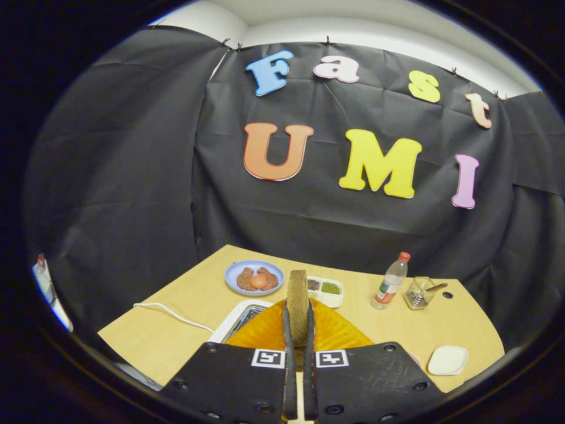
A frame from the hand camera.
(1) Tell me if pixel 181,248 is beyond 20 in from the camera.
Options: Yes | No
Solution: Yes
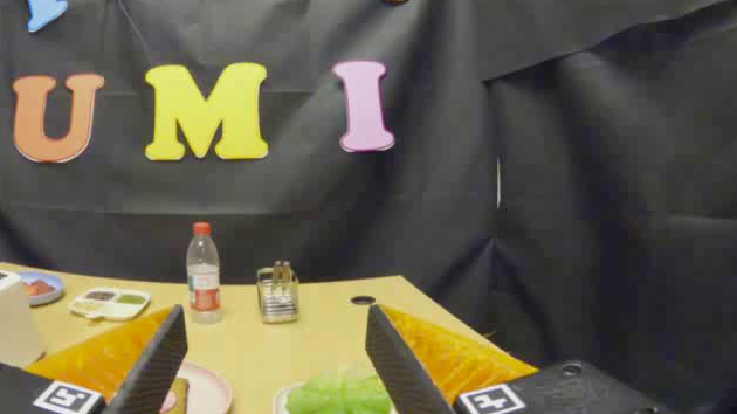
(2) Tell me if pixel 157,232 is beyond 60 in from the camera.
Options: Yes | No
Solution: No
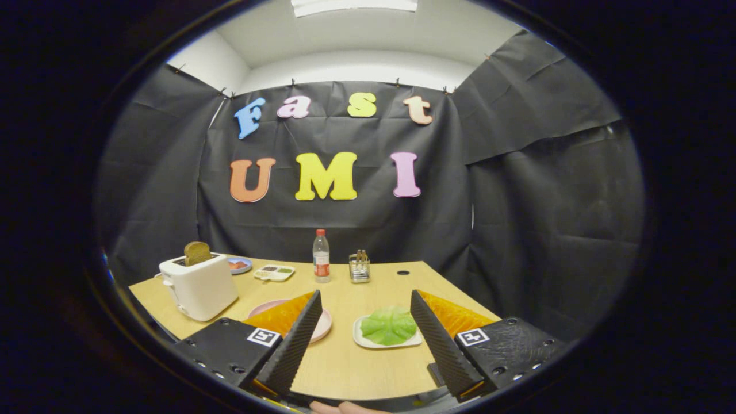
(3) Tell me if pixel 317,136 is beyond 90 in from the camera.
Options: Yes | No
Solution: No
